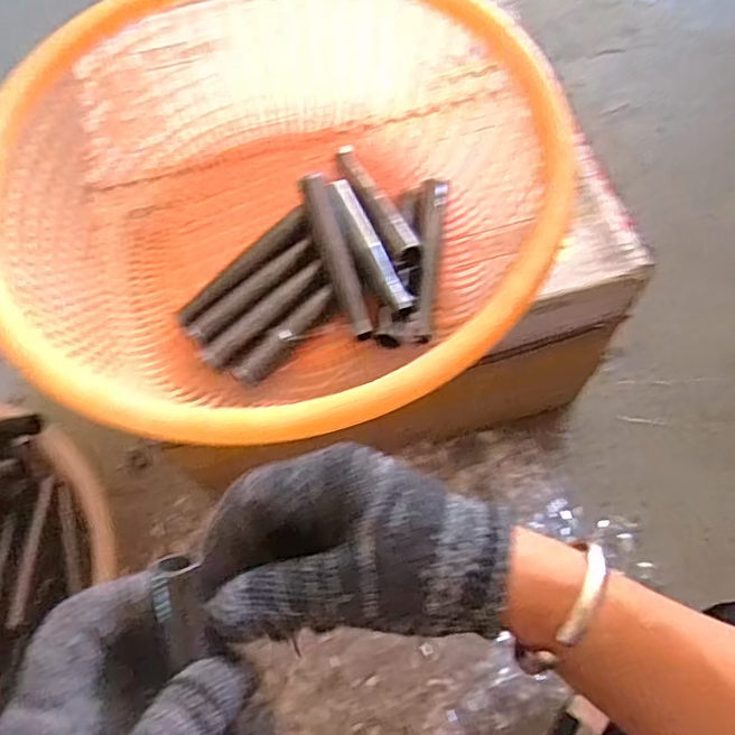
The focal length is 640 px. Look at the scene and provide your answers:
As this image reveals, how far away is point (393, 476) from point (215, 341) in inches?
10.59

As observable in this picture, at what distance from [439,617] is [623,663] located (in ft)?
0.25

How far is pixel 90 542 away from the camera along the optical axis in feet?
2.06

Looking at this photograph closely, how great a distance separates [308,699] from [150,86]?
0.58 metres

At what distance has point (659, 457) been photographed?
0.74 metres

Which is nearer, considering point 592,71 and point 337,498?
point 337,498

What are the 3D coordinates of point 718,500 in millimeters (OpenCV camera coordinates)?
(396, 150, 719)

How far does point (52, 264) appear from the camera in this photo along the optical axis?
18.59 inches

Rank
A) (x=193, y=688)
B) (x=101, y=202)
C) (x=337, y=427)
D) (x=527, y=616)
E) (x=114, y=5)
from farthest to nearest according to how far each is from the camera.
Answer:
(x=101, y=202) → (x=114, y=5) → (x=337, y=427) → (x=527, y=616) → (x=193, y=688)

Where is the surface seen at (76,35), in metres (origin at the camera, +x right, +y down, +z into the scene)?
(-0.220, -0.251, 0.483)

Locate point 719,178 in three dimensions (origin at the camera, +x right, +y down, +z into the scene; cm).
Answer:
(49.1, -26.3, 89.1)

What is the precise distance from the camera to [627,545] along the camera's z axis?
70.9cm

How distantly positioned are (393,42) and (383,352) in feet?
0.91

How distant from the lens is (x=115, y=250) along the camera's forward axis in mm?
544

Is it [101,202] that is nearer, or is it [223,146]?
[101,202]

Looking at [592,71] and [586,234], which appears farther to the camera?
[592,71]

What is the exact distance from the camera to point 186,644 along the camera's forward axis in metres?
0.23

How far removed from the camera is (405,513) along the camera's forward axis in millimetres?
249

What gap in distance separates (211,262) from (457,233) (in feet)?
0.70

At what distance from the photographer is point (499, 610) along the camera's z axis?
24.4 centimetres

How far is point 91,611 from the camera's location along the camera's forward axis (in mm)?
230

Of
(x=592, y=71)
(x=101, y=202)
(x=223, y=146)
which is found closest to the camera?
(x=101, y=202)
